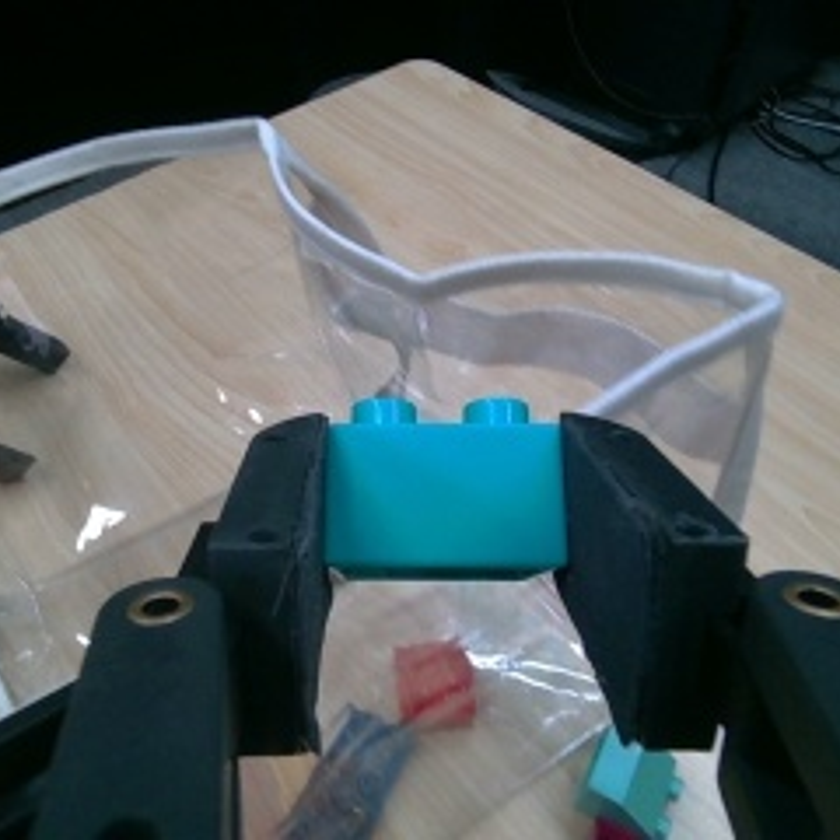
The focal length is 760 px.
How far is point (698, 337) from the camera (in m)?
0.173
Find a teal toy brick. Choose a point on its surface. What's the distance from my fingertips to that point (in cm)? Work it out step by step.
Where the fingertips would meet: pixel (436, 478), depth ≈ 11.2 cm
Teal toy brick: pixel (442, 488), depth ≈ 9.2 cm
Ahead = object depth − fingertip depth = 9.2 − 11.2 = -2.0 cm
Right of the fingertips ≈ -0.1 cm
Down from the fingertips ≈ 0.0 cm
Straight-line distance = √(ahead² + right² + down²) = √((-2.0)² + (-0.1)² + 0.0²) = 2.0 cm
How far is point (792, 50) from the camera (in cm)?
170.2
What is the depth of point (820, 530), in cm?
37.4
